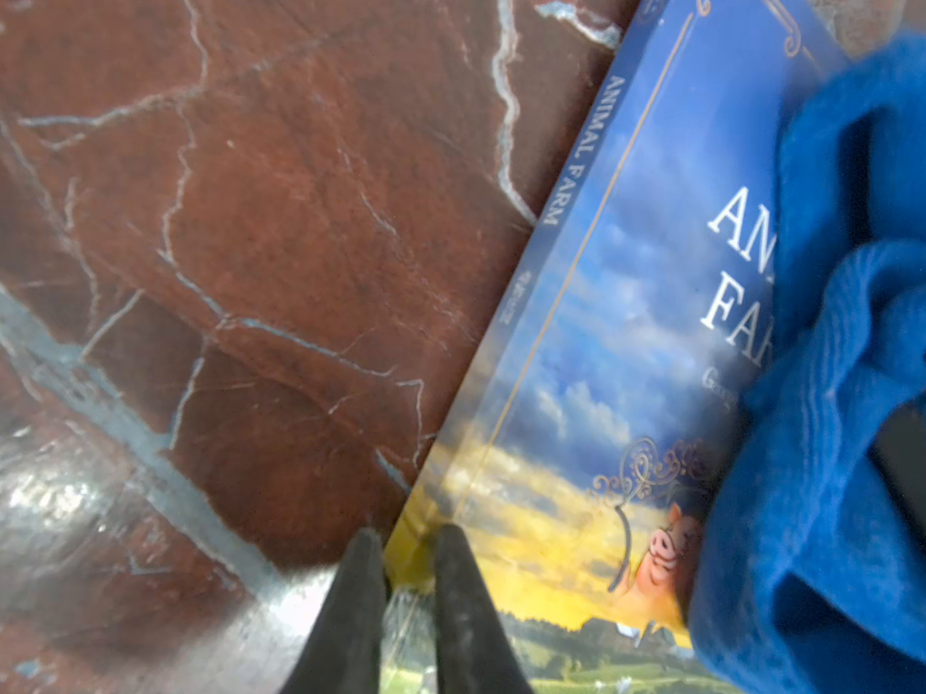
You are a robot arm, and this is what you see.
**Question:** In the image seen by the wrist camera, must the arm shift upward or downward to aim at the Animal Farm book near column 599, row 347?
**Answer:** Up, in its own frame.

**Question:** Operator question: is the Animal Farm book near column 599, row 347 to the gripper's left in this view?
**Answer:** No

